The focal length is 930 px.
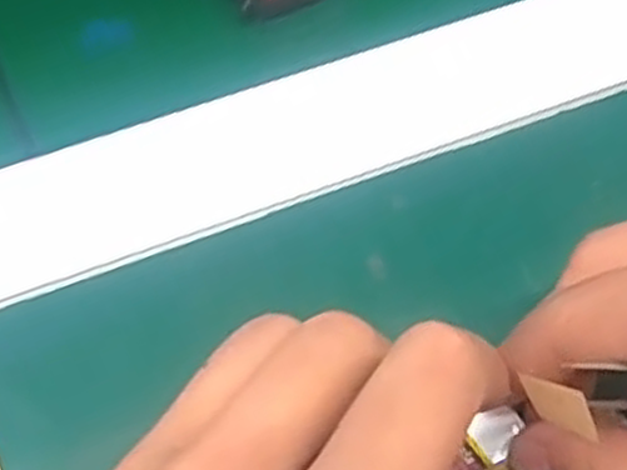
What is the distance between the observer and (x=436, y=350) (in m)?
0.173

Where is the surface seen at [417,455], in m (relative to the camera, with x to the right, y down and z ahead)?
(0.018, 0.039, 0.162)

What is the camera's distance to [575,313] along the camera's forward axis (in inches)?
7.56

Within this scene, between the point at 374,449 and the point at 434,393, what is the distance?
15 mm

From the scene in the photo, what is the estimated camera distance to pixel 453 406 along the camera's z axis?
16.7cm

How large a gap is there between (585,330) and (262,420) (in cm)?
6.9

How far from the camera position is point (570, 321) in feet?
0.632

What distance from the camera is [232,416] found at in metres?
0.176

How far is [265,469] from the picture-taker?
0.549 ft

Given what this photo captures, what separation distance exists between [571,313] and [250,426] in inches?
2.80

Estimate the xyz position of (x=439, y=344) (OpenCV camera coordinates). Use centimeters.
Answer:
(2.4, 2.1, 17.4)

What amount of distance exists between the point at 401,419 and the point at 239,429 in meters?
0.031

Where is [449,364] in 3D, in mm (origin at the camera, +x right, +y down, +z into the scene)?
(25, 24, 171)

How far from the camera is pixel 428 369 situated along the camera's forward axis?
170 millimetres

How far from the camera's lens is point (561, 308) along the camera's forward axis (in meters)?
0.196

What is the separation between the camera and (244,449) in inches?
6.71
